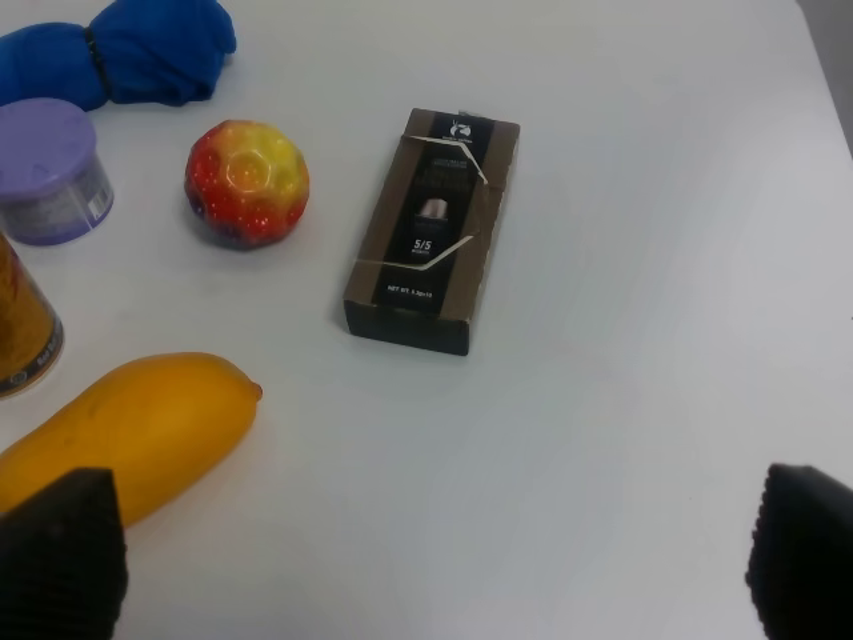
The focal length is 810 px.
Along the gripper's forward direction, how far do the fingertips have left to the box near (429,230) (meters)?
Around 0.339 meters forward.
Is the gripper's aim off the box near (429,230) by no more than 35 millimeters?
no
